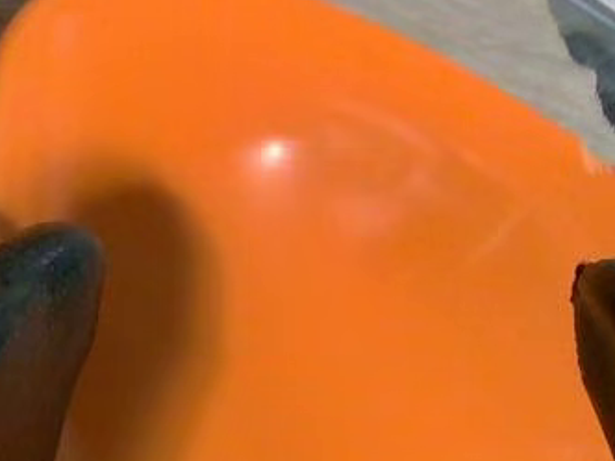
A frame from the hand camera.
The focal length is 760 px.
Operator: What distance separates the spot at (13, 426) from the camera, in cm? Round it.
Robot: 7 centimeters
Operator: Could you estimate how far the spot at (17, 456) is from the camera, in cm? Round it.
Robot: 7 centimeters
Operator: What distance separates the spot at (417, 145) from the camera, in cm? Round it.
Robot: 22 centimeters
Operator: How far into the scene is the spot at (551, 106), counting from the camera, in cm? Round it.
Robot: 32 centimeters
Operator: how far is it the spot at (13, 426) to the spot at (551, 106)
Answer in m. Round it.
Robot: 0.29 meters
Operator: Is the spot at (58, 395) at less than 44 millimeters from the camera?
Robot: nope
